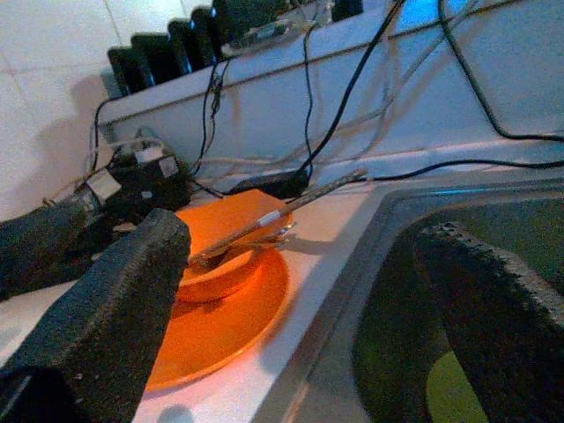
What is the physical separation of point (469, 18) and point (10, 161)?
31.29 inches

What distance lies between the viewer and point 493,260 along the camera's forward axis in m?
0.072

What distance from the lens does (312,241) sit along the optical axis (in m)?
0.430

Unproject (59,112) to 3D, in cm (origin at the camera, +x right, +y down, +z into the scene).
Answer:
(-47.6, -20.2, 74.8)

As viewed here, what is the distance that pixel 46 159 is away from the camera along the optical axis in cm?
72.1

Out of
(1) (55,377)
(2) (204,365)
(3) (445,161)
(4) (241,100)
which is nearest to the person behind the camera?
(1) (55,377)

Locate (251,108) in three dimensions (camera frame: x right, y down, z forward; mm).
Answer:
(-53, -168, 604)

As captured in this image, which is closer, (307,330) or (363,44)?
(307,330)

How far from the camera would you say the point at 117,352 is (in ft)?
0.207

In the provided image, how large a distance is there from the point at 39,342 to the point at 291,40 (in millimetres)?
536

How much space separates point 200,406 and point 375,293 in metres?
0.171

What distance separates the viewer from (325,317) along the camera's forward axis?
0.291 meters

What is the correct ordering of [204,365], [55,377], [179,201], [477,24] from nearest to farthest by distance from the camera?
[55,377]
[204,365]
[477,24]
[179,201]

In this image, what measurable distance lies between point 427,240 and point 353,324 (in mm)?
200

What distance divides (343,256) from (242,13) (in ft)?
1.544

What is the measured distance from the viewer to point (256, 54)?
549 millimetres

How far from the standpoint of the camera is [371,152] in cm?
54.9

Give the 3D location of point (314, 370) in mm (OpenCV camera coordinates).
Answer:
(22, 113, 242)

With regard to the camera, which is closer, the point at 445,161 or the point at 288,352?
the point at 288,352

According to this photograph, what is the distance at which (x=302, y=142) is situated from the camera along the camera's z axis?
0.582m

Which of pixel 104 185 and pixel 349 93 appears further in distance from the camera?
pixel 104 185

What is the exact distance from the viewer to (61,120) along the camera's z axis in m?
0.749

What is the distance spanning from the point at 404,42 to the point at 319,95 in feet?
0.449
